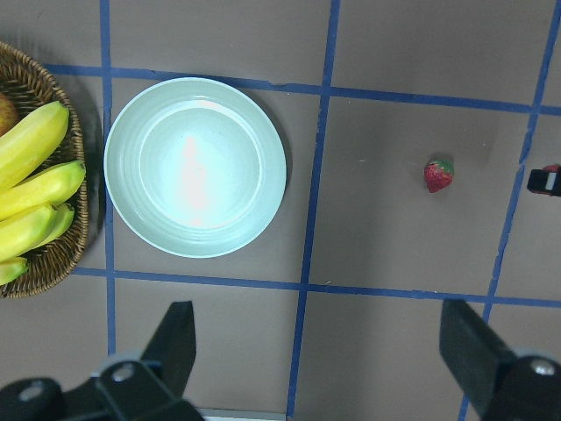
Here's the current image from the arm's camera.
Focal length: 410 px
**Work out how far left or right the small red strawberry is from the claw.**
14.9 cm to the right

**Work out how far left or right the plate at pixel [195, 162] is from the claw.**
12.2 cm to the left

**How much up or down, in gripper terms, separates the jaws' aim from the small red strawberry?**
1.9 cm up

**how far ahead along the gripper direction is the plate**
Roughly 31.2 cm

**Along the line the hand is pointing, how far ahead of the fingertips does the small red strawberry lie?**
Roughly 30.6 cm

